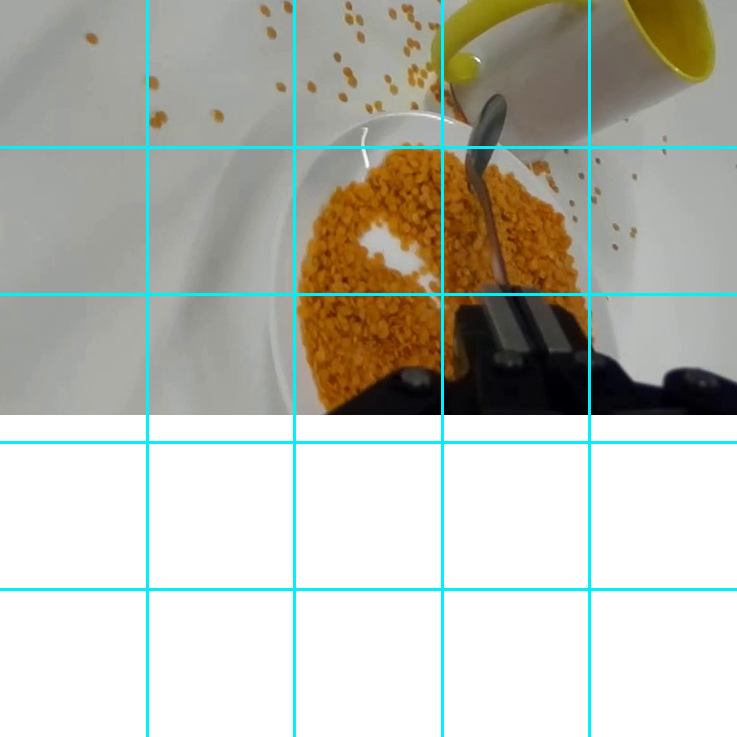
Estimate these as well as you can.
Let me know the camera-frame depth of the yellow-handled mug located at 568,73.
About 11.3 inches.
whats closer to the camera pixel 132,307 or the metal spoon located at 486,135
Pixel 132,307.
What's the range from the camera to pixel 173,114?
About 9.1 inches.
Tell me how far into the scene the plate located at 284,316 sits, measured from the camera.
About 8.5 inches.
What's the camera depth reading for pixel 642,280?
About 14.9 inches.
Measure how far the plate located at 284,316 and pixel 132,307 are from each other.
About 1.9 inches.
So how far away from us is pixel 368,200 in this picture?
About 10.4 inches.
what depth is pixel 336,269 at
About 9.4 inches.
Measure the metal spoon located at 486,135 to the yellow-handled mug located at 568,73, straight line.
About 2.5 inches.
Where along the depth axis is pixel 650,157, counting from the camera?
About 17.3 inches.
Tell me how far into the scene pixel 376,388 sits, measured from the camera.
About 4.6 inches.
